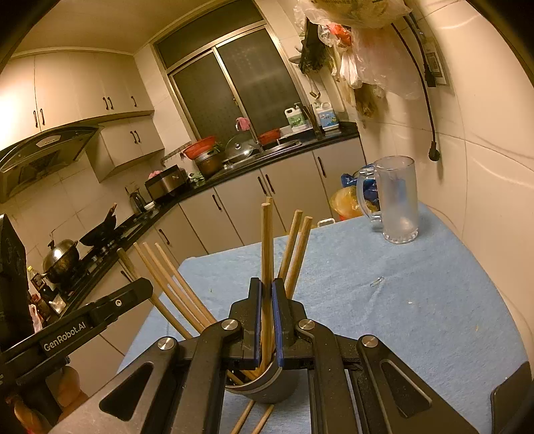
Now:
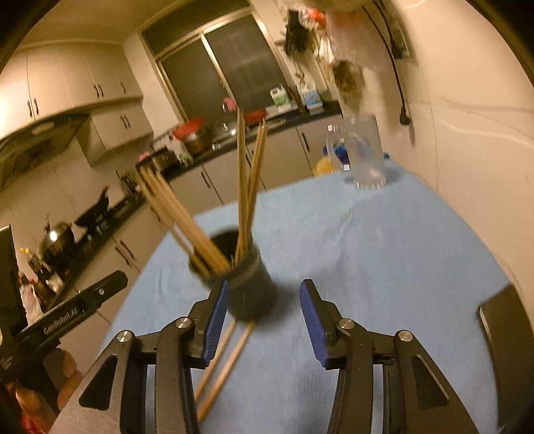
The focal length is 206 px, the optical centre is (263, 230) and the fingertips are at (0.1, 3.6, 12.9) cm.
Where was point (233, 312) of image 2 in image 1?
[251, 397]
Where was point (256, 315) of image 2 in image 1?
[275, 402]
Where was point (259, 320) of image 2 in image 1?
[278, 405]
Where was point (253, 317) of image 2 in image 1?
[273, 403]
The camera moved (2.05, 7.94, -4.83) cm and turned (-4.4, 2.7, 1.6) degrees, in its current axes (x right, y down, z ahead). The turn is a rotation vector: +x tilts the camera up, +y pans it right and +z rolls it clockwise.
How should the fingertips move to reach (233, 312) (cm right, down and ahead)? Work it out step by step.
In image 1: (251, 397)
Lens distortion: too large to triangulate
Depth: about 24.9 cm
Right of the camera: about -3.9 cm
Down from the camera: about 10.7 cm
Offset = (right, down, depth) - fingertips = (-3.9, 10.7, 24.9) - (0.1, 3.6, 12.9) = (-4.0, 7.1, 12.0) cm
Between the fingers? no
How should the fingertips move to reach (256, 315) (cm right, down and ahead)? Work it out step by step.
In image 1: (275, 402)
Lens distortion: too large to triangulate
Depth: about 24.6 cm
Right of the camera: about -0.9 cm
Down from the camera: about 10.9 cm
Offset = (right, down, depth) - fingertips = (-0.9, 10.9, 24.6) - (0.1, 3.6, 12.9) = (-1.0, 7.3, 11.7) cm
Between the fingers? no
